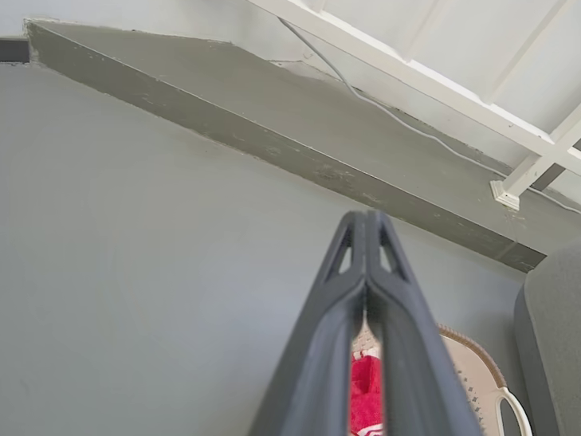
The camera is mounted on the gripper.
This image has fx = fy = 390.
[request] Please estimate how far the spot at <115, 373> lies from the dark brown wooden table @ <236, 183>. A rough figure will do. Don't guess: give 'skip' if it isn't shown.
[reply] skip
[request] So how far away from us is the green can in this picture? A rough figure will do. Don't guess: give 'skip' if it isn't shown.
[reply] skip
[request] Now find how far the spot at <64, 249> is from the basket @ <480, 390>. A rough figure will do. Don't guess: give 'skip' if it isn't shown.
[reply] 559 millimetres
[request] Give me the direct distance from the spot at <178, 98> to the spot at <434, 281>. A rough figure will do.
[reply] 585 millimetres
